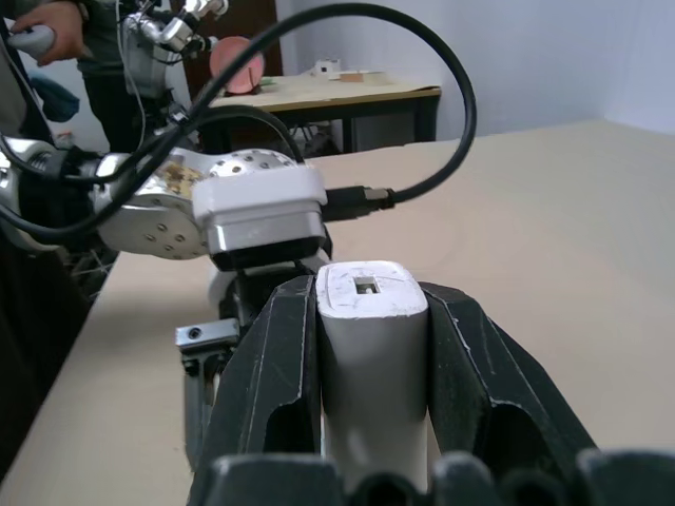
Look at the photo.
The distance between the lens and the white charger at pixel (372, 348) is eight centimetres.
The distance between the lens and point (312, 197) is sixteen centimetres.
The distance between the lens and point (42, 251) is twenty-six centimetres.
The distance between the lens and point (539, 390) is six centimetres.
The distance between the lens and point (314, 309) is eight centimetres.
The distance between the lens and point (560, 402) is six centimetres.
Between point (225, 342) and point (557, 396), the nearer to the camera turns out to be point (557, 396).
